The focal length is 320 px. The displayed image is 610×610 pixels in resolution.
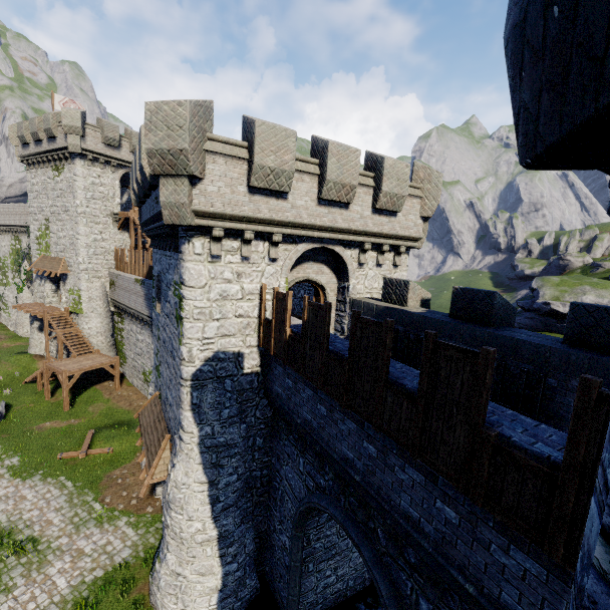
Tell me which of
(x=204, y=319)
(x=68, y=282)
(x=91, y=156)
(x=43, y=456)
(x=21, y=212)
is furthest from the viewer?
(x=21, y=212)

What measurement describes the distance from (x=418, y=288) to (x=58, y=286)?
36020 mm

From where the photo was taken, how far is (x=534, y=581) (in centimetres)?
416

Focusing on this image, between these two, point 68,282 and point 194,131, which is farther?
point 68,282

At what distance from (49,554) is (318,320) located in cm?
1622

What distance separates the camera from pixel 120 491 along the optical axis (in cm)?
1750

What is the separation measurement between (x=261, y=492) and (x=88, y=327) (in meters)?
25.3

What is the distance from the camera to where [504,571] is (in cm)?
449

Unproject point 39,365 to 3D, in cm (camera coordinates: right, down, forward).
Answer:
(-2638, 602, 3214)

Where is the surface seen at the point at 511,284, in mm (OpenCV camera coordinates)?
(48248, -4851, 74716)

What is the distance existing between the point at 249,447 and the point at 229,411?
195cm

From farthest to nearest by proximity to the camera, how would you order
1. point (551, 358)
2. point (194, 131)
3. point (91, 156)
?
point (91, 156)
point (194, 131)
point (551, 358)

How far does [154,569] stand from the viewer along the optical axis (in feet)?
39.8

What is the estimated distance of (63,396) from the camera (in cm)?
2437

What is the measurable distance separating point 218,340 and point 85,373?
1029 inches

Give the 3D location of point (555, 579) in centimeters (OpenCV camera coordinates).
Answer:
(309, 339, 396)

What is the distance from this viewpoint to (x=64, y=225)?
2945 cm

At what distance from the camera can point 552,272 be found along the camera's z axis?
62.3 meters

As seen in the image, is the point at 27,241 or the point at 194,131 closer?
the point at 194,131

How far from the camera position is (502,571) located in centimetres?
451

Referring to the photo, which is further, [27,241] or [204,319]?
[27,241]

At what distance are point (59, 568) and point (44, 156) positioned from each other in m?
32.0

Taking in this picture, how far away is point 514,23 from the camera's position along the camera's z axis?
1531 mm
